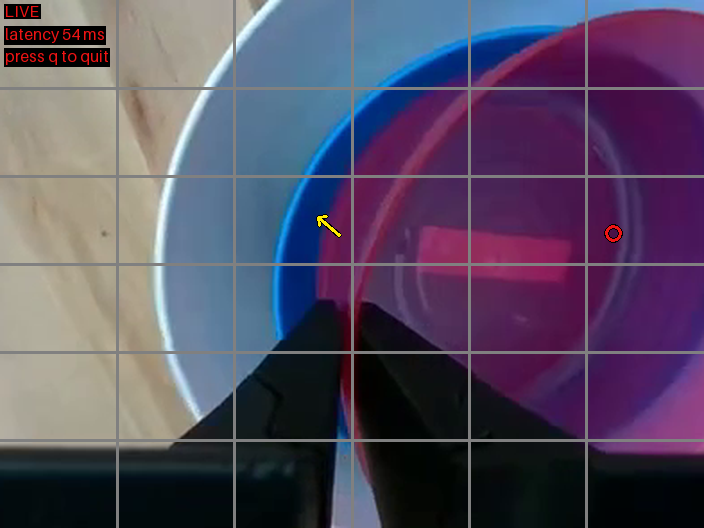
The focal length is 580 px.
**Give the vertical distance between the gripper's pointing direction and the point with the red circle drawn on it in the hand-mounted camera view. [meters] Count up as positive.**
0.007

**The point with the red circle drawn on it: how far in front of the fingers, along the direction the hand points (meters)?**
0.040

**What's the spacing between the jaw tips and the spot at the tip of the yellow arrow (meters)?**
0.031

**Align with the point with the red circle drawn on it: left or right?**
right

